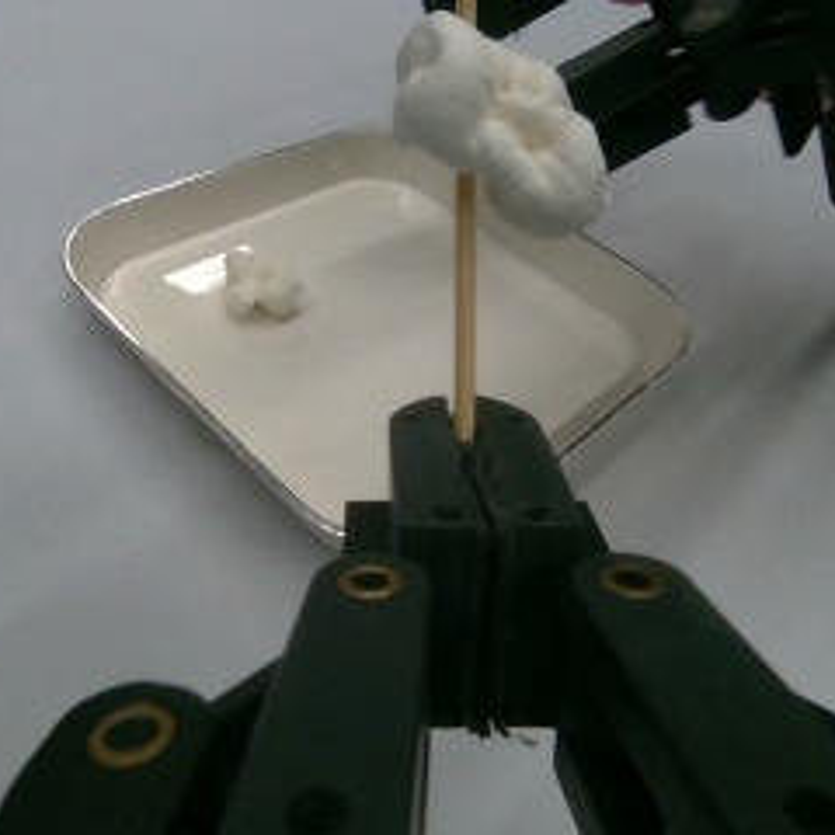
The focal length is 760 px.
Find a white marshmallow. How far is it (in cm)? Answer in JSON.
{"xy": [485, 109], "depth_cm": 9.7}
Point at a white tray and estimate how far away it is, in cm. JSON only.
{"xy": [335, 203], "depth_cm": 28.0}
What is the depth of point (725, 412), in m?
0.238
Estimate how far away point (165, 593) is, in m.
0.167
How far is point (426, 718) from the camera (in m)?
0.061
